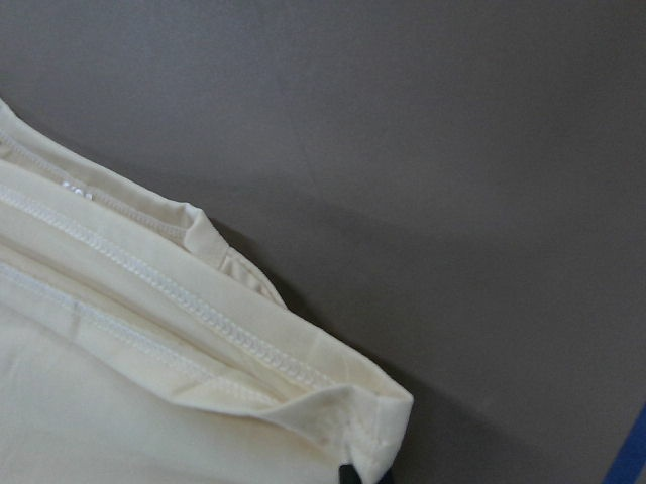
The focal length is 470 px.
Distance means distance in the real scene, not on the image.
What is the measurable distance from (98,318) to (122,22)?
14.1 centimetres

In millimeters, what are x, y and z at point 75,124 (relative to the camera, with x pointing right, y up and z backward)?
(-124, 58, -233)

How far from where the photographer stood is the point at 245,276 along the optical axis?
0.203 m

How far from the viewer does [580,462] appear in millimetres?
183

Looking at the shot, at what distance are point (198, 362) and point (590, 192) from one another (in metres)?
0.172

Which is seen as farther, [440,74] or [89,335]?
[89,335]

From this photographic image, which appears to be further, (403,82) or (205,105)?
(205,105)

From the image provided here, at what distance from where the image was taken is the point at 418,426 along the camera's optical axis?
19.8 centimetres

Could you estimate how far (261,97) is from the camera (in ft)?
0.689

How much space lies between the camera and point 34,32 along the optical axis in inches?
9.31

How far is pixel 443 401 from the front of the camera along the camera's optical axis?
19.5 centimetres

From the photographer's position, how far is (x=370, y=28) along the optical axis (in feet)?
0.649

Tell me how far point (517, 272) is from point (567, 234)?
0.079ft

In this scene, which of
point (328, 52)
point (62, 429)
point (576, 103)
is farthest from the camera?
point (62, 429)

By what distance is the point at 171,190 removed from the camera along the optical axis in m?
0.222

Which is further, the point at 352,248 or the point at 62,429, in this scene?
the point at 62,429

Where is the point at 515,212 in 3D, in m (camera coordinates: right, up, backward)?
(0.076, 0.011, -0.186)

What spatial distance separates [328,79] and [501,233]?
0.321 feet

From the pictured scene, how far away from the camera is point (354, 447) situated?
0.173 m

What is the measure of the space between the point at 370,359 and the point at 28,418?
0.176 meters

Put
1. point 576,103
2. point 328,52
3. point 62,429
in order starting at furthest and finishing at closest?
1. point 62,429
2. point 328,52
3. point 576,103

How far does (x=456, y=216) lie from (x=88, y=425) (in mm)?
196

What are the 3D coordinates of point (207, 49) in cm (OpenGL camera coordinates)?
(-5.4, 8.8, -21.5)
